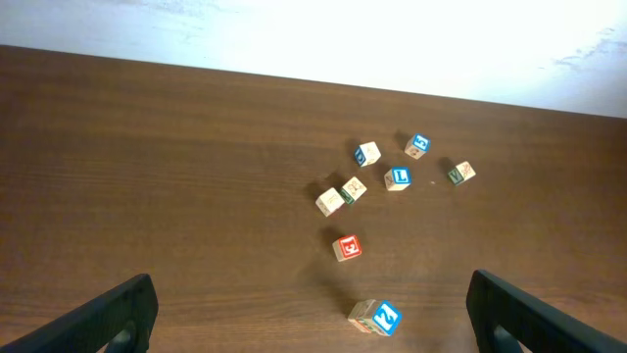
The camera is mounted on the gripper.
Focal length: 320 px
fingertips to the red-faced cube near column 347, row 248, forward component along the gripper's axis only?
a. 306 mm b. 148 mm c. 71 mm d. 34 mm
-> a
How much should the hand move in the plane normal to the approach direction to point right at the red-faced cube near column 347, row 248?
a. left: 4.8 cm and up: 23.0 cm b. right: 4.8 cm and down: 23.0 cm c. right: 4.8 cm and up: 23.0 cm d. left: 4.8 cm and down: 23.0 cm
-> b
